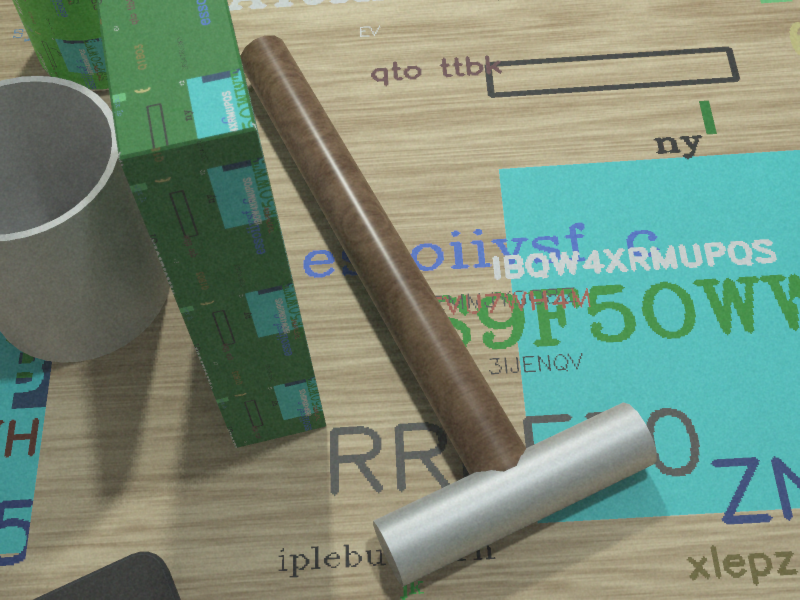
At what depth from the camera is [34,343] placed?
49.4 centimetres

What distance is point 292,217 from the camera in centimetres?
54.1

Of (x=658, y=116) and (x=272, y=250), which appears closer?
(x=272, y=250)

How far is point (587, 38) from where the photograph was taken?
592 millimetres

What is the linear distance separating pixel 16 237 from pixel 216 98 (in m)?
0.14

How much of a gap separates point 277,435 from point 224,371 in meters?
0.06

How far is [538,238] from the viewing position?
528mm

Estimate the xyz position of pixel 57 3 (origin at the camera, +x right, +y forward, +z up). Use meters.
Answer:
(-0.158, 0.534, 0.137)

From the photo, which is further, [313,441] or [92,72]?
[92,72]

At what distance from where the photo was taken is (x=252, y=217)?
354mm

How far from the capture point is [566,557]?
0.45 m

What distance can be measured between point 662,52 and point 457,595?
0.977 feet

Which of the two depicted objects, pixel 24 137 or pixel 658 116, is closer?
pixel 24 137

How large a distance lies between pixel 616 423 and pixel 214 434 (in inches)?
6.50

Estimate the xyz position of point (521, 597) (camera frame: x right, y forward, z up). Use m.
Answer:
(0.046, 0.440, -0.113)

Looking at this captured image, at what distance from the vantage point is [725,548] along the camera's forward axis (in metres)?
0.45

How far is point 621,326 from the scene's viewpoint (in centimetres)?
50.1
